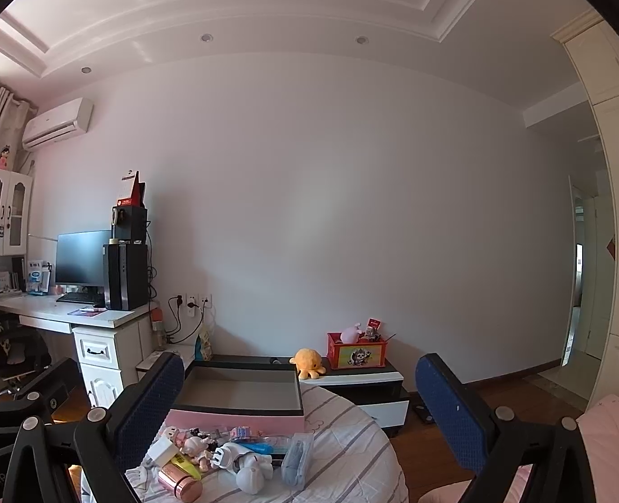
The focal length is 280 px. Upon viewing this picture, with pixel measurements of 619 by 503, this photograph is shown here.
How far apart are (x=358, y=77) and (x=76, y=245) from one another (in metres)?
2.324

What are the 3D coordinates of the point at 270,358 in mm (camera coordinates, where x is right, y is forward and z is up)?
(-229, 1537, -630)

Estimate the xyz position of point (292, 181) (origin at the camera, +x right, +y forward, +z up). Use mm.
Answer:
(-104, 1699, 440)

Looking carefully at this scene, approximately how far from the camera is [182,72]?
163.4 centimetres

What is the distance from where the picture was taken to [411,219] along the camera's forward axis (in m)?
1.777

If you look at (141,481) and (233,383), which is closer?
(141,481)

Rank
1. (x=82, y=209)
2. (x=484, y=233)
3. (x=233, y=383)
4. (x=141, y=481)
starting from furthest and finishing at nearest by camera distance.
(x=484, y=233)
(x=82, y=209)
(x=233, y=383)
(x=141, y=481)

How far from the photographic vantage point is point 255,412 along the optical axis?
44.1cm

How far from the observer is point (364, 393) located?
1357 mm

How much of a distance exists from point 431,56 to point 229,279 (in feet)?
7.269

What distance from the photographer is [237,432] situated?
394 mm

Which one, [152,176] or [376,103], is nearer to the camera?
[152,176]

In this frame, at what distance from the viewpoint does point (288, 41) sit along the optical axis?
1.601 metres

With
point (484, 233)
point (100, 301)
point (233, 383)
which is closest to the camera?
point (233, 383)

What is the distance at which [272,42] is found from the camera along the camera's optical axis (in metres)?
1.609

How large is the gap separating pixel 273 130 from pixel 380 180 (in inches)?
30.37

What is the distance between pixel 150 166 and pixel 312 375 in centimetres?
167.4

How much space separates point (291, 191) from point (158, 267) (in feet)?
3.184

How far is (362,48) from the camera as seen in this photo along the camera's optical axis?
1647mm

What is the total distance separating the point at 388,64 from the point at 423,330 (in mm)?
2063

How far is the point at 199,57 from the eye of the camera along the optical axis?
5.409 feet

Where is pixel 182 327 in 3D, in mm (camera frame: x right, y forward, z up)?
(-799, 1571, -468)

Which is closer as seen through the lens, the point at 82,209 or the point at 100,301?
the point at 100,301
